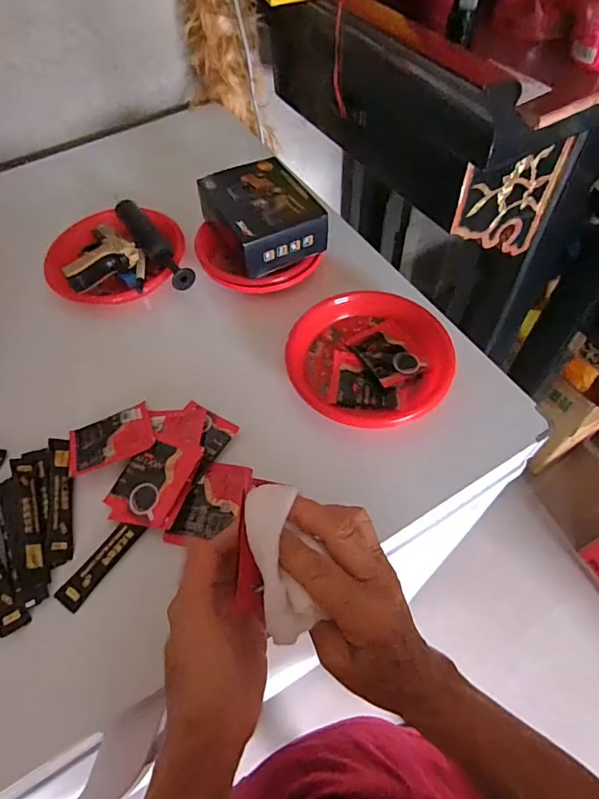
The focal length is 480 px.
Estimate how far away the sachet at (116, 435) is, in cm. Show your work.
Opposite edges: (69, 458), (151, 424)
Actual span: about 8.4 cm
Span in the image = sqrt((151 - 69)^2 + (458 - 424)^2) = 89 px
Depth = focal length * actual span / span in the image = 480 * 8.4 / 89 = 45.3 cm
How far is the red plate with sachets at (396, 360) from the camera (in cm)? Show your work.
Opposite edges: (284, 360), (456, 360)
Actual span: about 17.6 cm
Span in the image = 456 - 284 = 172 px
Depth = focal length * actual span / span in the image = 480 * 17.6 / 172 = 49.1 cm
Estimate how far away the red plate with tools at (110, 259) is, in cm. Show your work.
Opposite edges: (43, 273), (195, 273)
Actual span: about 18.2 cm
Span in the image = 195 - 43 = 152 px
Depth = focal length * actual span / span in the image = 480 * 18.2 / 152 = 57.5 cm
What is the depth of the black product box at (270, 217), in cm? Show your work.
Opposite edges: (243, 164), (287, 269)
Actual span: about 13.0 cm
Span in the image = sqrt((287 - 243)^2 + (269 - 164)^2) = 114 px
Depth = focal length * actual span / span in the image = 480 * 13.0 / 114 = 54.7 cm
